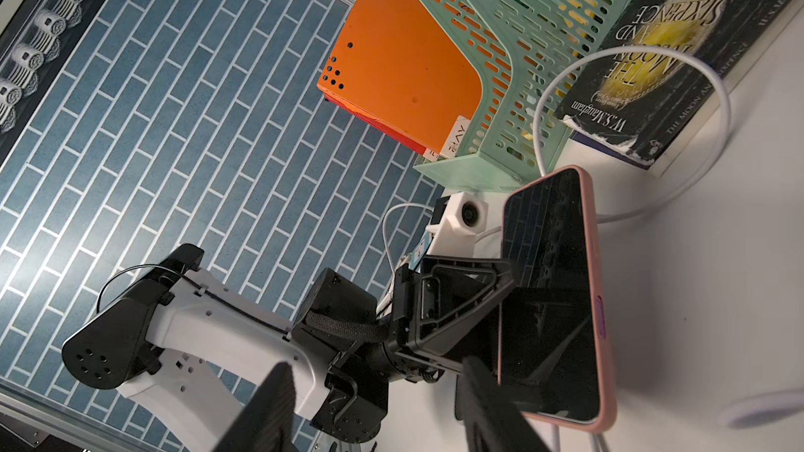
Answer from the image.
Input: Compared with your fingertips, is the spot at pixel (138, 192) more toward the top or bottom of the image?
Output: Top
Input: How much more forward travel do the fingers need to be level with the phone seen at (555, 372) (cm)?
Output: 5.7 centimeters
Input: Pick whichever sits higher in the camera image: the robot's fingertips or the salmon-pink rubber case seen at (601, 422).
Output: The robot's fingertips
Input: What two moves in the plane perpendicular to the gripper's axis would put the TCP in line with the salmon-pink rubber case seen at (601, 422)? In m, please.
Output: Right: 0.107 meters and down: 0.074 meters
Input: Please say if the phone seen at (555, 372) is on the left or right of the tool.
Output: Right
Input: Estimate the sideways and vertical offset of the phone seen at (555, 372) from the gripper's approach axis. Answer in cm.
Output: Right: 9.9 centimeters and down: 7.9 centimeters
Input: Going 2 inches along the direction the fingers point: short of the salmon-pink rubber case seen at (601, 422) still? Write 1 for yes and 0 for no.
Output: 0
